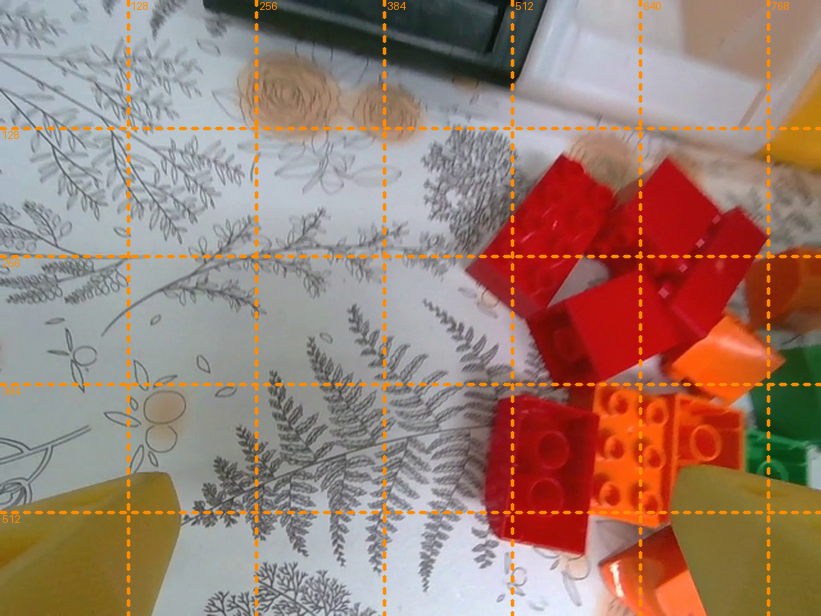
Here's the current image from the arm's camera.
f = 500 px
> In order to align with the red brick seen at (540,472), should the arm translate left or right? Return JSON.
{"answer": "right"}
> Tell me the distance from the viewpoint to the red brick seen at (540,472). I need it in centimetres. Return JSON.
{"answer_cm": 17.1}
